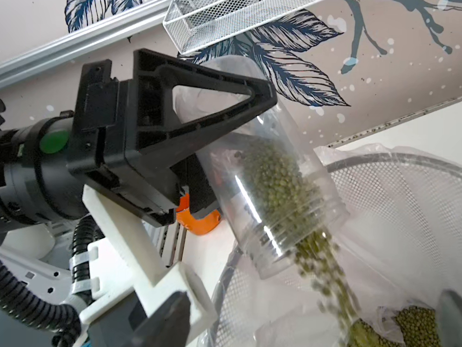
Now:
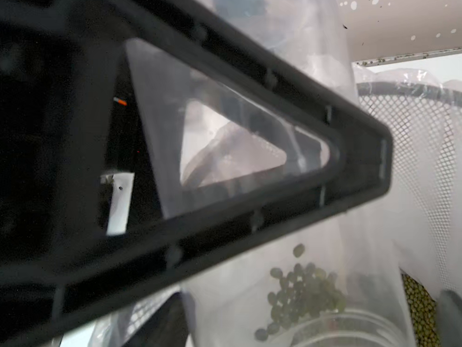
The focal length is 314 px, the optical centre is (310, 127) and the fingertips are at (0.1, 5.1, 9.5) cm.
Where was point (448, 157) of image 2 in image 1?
[412, 199]
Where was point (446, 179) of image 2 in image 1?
[420, 215]
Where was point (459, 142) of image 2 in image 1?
[414, 187]
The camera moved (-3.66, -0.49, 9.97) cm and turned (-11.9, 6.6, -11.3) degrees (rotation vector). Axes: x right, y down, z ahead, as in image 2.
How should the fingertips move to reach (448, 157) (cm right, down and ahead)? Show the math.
Same point in image 1: (412, 199)
Lens distortion: small
Corrected for the turn = (412, 199) rotated by (11.9, -6.6, 11.3) degrees = (362, 146)
Shift in x = 362 − 448 = -86 px
Pixels from centre = 362 − 310 = 52 px
Depth = (focal length × move right − pixels from centre × move ahead) / shift = (314 × (-3.66) − 52 × 9.97) / (-86) = (-1149.24 − 518.44) / (-86) = -1667.68 / (-86) = 19.4 cm
Right of the camera ≈ 8.6 cm
Down from the camera ≈ 1.7 cm
From the fingertips = (right, down, depth) − fingertips = (8.6, 1.7, 19.4) − (0.1, 5.1, 9.5) = (8.5, -3.4, 9.9) cm
Would closing now pinch that exact spot? no
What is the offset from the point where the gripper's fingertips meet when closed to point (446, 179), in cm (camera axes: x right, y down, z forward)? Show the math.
Same point in image 1: (420, 215)
Lens distortion: small
Corrected for the turn = (420, 215) rotated by (11.9, -6.6, 11.3) degrees = (366, 161)
Shift in x = 366 − 446 = -80 px
Pixels from centre = 366 − 310 = 56 px
Depth = (focal length × move right − pixels from centre × move ahead) / shift = (314 × (-3.66) − 56 × 9.97) / (-80) = (-1149.24 − 558.32) / (-80) = -1707.56 / (-80) = 21.3 cm
Right of the camera ≈ 9.3 cm
Down from the camera ≈ 3.3 cm
From the fingertips = (right, down, depth) − fingertips = (9.3, 3.3, 21.3) − (0.1, 5.1, 9.5) = (9.2, -1.8, 11.8) cm
Would closing now pinch that exact spot? no
